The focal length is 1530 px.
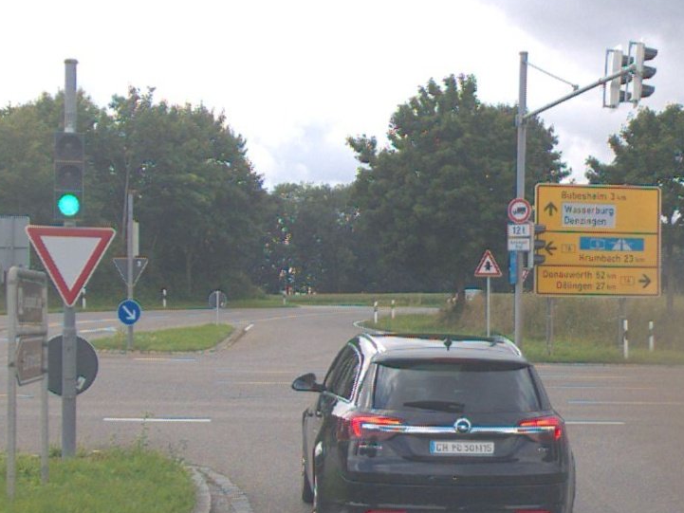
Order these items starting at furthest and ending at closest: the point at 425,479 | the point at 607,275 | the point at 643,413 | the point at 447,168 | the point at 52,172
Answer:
the point at 52,172 > the point at 447,168 > the point at 607,275 > the point at 643,413 > the point at 425,479

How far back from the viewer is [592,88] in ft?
110

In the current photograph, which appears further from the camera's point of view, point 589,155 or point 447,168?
point 447,168

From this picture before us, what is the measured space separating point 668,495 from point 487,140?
57280mm

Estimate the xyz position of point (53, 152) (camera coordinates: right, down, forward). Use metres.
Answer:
(-14.49, -5.00, 80.37)

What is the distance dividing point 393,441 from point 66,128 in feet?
230

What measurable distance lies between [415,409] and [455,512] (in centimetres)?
69

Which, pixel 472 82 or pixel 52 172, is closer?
pixel 472 82

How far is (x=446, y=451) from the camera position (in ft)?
32.0

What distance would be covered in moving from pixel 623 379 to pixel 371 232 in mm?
40606

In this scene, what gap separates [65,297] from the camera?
1537 cm

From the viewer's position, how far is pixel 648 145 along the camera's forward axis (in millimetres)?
56363

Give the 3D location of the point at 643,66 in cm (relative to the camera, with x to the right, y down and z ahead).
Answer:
(619, -373, 3126)

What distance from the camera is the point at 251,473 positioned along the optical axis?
51.5 ft

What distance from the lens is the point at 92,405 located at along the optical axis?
2377 cm

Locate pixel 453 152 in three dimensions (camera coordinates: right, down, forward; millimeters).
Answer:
(5034, -4458, 68668)

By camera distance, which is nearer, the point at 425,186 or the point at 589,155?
the point at 589,155

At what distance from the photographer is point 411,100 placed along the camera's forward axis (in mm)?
71815

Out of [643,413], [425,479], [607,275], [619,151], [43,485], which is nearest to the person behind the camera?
[425,479]

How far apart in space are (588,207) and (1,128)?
145ft

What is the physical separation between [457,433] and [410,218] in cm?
5935

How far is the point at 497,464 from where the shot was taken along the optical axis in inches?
382

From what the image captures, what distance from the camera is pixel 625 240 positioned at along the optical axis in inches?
1581
